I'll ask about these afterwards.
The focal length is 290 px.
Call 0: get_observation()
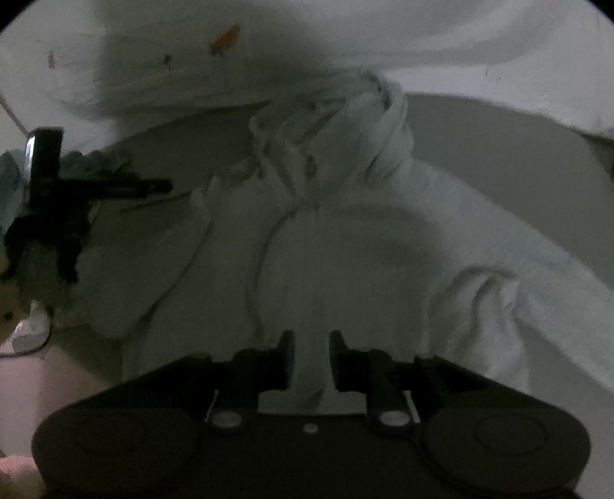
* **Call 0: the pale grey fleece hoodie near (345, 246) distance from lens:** 25.7 cm
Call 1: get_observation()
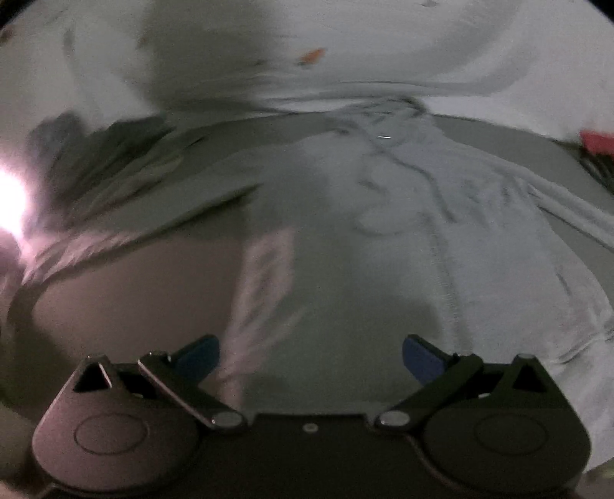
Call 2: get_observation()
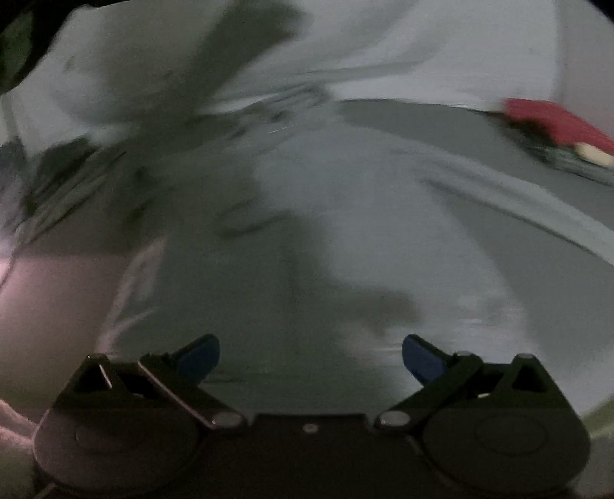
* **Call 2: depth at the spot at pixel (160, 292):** 23.7 cm
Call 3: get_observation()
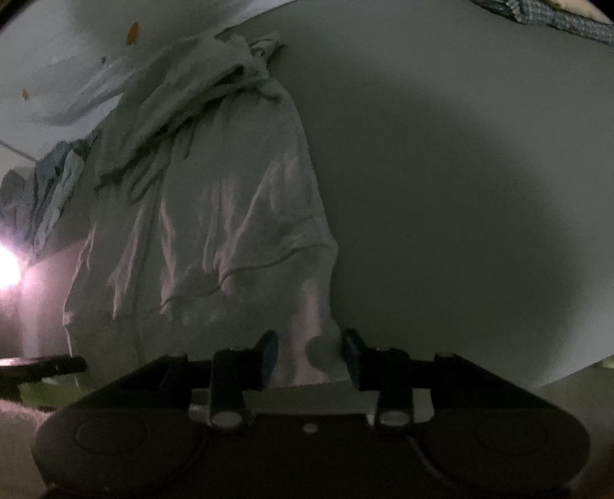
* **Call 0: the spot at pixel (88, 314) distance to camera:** 27.6 cm
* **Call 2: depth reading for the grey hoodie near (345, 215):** 29.6 cm
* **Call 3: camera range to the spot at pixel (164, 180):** 27.1 cm
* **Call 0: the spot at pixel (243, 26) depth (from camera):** 30.8 cm
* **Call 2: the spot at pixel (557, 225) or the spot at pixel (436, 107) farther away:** the spot at pixel (436, 107)
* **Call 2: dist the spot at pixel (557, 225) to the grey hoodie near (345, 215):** 29.7 cm
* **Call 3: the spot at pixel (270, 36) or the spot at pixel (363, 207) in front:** the spot at pixel (363, 207)
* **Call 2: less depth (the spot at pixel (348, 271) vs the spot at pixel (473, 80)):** the spot at pixel (348, 271)
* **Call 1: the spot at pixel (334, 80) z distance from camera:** 55.0 cm
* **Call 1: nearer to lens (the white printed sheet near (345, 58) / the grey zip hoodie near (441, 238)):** the grey zip hoodie
